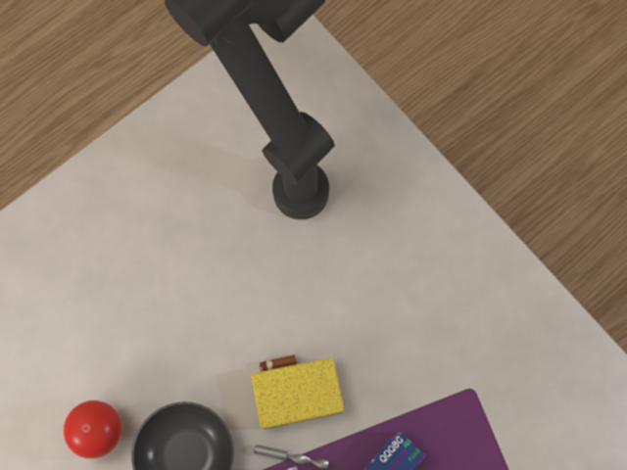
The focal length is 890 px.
Operator: Straight-line distance, the battery at (x=277, y=363) to the sponge at (x=297, y=393)? Tell me briefly.
Robot: Straight line: 52 mm.
Operator: Who's closer to the camera, point (x=124, y=263) or point (x=313, y=160)? Tell me briefly.
Robot: Point (x=313, y=160) is nearer the lens.
Operator: what is distance of the sponge at (x=297, y=393) to the camera
Tell me briefly.
Robot: It's about 1170 mm away.
